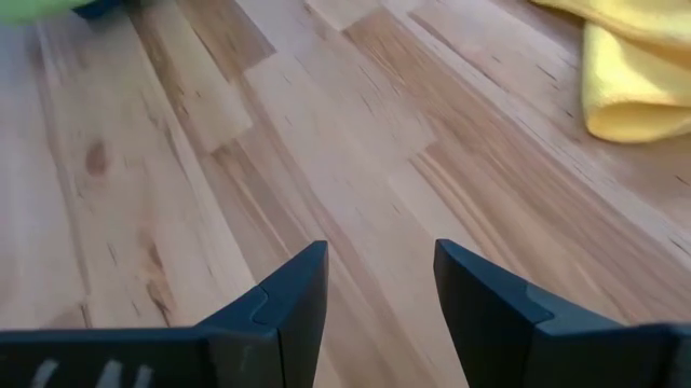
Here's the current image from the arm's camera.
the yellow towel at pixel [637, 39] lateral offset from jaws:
Right 14 cm.
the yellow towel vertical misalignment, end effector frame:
Up 7 cm.
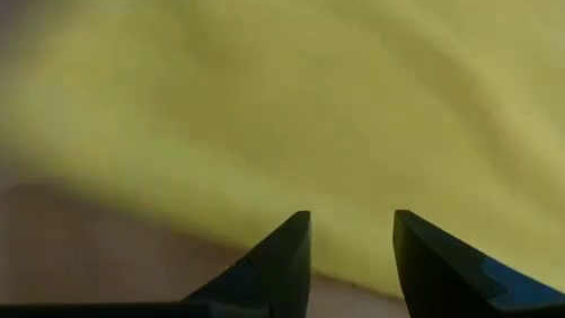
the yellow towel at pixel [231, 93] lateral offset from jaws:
Left 4 cm.
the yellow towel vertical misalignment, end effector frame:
Up 3 cm.
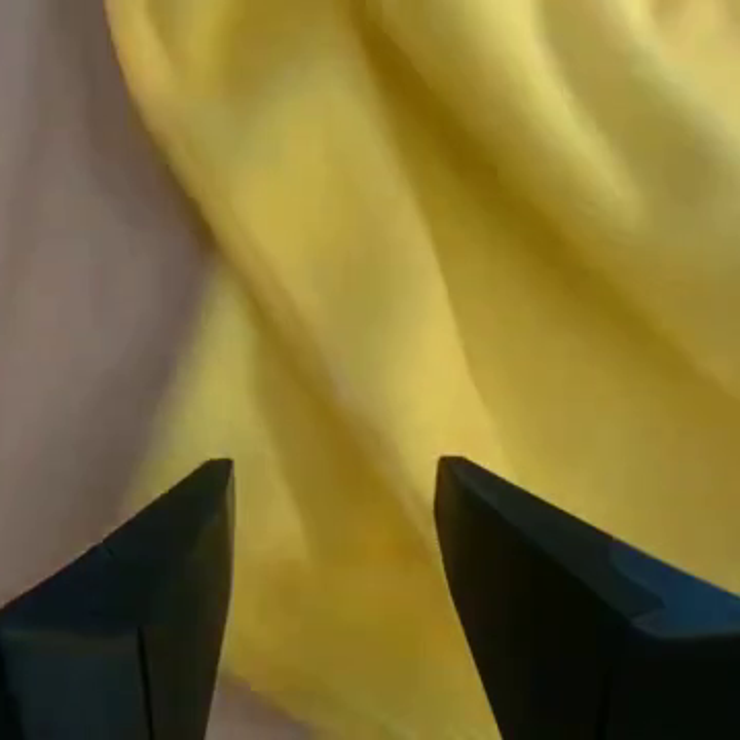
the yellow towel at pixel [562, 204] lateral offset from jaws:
Right 6 cm.
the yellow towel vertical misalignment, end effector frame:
Up 4 cm.
